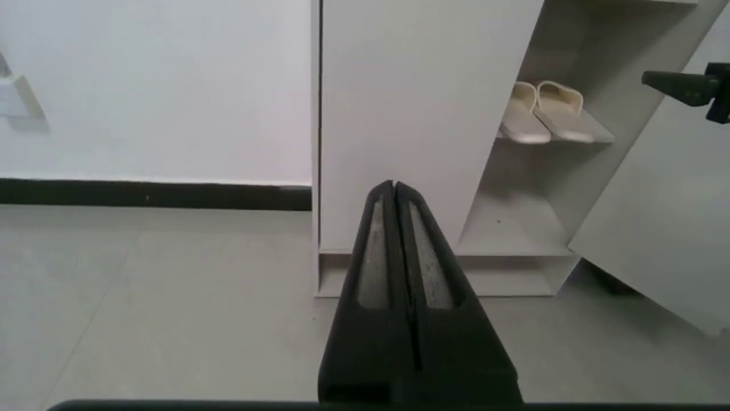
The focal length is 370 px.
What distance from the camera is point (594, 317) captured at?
69.3cm

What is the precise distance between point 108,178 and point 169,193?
4.56 inches

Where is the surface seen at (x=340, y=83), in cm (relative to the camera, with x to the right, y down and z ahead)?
(-2.2, -13.8, 40.4)

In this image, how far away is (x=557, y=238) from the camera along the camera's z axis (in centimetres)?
63.9

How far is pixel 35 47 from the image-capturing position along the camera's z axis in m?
0.581

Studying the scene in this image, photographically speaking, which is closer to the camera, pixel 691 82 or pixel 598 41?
pixel 691 82

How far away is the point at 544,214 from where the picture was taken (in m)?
0.678

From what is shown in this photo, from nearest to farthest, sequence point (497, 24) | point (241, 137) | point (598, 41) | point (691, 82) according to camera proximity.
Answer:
point (691, 82)
point (497, 24)
point (598, 41)
point (241, 137)

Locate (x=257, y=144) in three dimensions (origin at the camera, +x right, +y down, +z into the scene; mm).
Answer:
(-199, -126, 709)

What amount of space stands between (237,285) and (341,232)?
246 millimetres

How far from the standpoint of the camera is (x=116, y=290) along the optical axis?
2.071 ft

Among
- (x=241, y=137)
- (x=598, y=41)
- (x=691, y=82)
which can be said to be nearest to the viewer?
(x=691, y=82)

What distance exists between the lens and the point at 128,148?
694 millimetres

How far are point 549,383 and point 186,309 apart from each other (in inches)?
24.05

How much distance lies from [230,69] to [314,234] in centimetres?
32.1

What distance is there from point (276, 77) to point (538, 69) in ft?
1.503

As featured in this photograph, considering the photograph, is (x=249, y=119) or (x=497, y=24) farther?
(x=249, y=119)

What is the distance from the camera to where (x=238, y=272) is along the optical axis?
68.1cm

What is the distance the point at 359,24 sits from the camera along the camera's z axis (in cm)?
36.8

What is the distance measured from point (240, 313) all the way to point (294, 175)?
289 millimetres

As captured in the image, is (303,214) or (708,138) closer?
(708,138)

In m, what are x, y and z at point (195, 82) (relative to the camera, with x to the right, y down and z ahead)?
(-0.283, -0.219, 0.631)

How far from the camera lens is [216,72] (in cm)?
62.4
